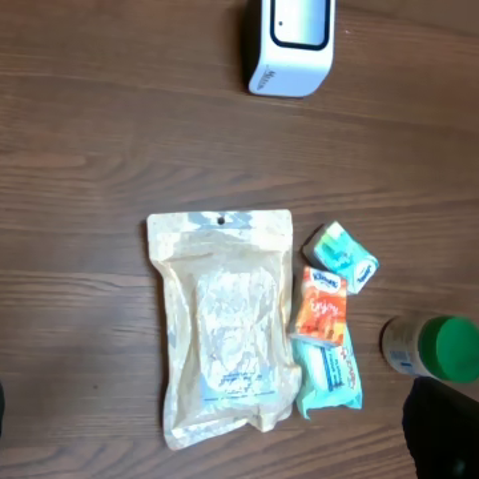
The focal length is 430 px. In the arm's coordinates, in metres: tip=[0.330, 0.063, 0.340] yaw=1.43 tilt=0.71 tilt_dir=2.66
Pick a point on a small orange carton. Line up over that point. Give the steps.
Small orange carton: at (319, 325)
Going straight down, the gripper lands at: (100, 343)
Error right in the image ≈ 0.213 m
Error up in the image ≈ 0.020 m
Image right, in the arm's axes = (cos(yaw), sin(yaw)) = (cos(1.43), sin(1.43)) = (0.140, 0.990)
Image up, in the arm's axes = (-sin(yaw), cos(yaw)) = (-0.990, 0.140)
Move = error right × image right + error up × image up = 0.213 × (0.140, 0.990) + 0.020 × (-0.990, 0.140) = (0.010, 0.214) m
Target = tip + move = (0.330, 0.063) + (0.010, 0.214) = (0.340, 0.277) m
Length of the move = √(0.010² + 0.214²) = 0.214 m
Lined up already (within 0.02 m)? 0.214 ≥ 0.02, so no
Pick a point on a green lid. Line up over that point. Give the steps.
Green lid: at (453, 343)
Going straight down, the gripper lands at: (100, 343)
Error right in the image ≈ 0.342 m
Error up in the image ≈ 0.002 m
Image right, in the arm's axes = (cos(yaw), sin(yaw)) = (cos(1.43), sin(1.43)) = (0.140, 0.990)
Image up, in the arm's axes = (-sin(yaw), cos(yaw)) = (-0.990, 0.140)
Move = error right × image right + error up × image up = 0.342 × (0.140, 0.990) + 0.002 × (-0.990, 0.140) = (0.046, 0.339) m
Target = tip + move = (0.330, 0.063) + (0.046, 0.339) = (0.376, 0.402) m
Length of the move = √(0.046² + 0.339²) = 0.342 m
Lined up already (within 0.02 m)? 0.342 ≥ 0.02, so no
